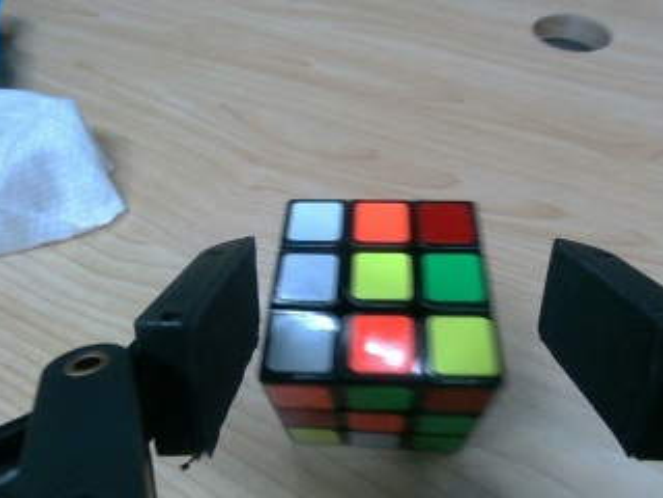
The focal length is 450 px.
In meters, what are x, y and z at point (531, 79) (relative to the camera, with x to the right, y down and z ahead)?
(0.118, -0.100, 0.258)

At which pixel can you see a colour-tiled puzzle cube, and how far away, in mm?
(384,281), 93 mm

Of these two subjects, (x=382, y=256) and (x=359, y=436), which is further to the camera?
(x=359, y=436)

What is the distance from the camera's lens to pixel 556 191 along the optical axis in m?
0.20

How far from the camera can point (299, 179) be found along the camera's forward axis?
0.722ft

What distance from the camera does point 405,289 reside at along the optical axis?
9.1 cm

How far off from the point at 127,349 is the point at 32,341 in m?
0.14

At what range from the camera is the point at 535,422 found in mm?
144

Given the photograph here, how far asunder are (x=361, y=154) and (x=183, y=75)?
13.4 centimetres

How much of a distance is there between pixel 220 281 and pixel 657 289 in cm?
7.4

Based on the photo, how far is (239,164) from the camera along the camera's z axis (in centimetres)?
22.9

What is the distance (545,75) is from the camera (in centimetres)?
25.9

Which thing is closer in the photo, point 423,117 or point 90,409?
point 90,409

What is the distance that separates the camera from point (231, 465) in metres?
0.14

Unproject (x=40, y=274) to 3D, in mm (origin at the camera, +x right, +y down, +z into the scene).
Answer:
(-123, 11, 196)

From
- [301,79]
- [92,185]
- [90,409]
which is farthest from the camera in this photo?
[301,79]

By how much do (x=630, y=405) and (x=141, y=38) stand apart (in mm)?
347

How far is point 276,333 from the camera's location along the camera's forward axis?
0.286 feet
